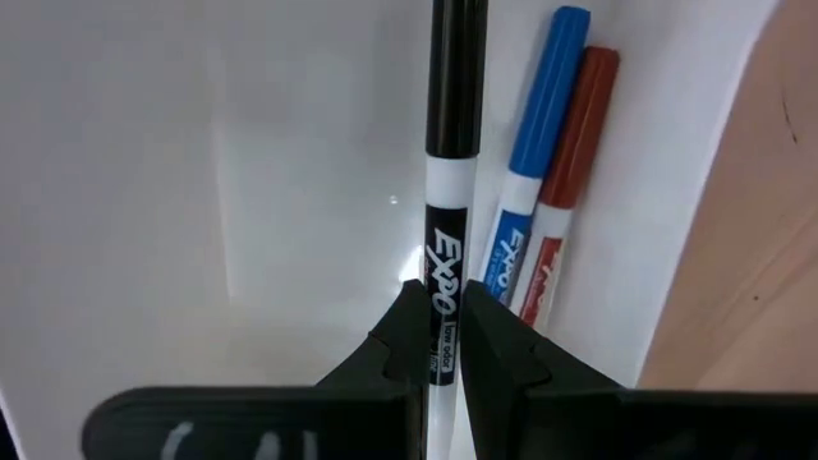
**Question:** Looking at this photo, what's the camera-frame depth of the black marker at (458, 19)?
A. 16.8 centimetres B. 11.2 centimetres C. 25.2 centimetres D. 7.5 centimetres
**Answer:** D. 7.5 centimetres

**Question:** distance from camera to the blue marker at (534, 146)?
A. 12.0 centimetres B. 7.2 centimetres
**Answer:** A. 12.0 centimetres

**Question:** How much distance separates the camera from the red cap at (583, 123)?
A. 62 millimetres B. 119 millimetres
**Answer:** B. 119 millimetres

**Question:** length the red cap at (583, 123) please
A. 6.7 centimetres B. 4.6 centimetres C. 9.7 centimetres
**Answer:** B. 4.6 centimetres

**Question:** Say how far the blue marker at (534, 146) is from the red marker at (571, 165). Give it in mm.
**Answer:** 13 millimetres.

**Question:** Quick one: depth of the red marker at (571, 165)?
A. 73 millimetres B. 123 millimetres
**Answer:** B. 123 millimetres

